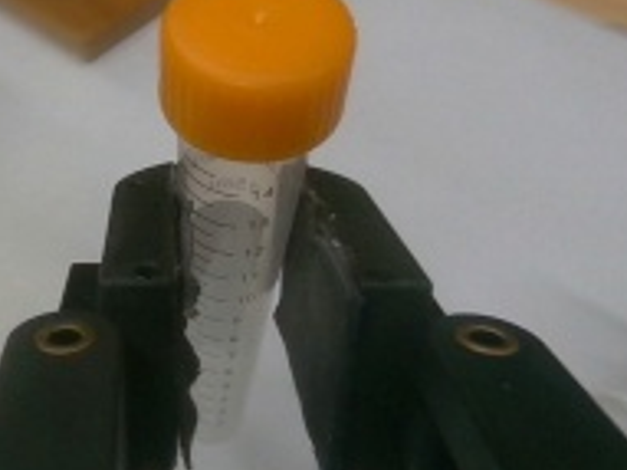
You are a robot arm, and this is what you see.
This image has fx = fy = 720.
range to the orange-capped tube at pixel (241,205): 3.3 inches.
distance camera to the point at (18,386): 2.4 inches.
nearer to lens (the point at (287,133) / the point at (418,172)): The point at (287,133).
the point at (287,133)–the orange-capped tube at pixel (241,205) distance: 0.9 inches.
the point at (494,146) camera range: 13.1 inches.
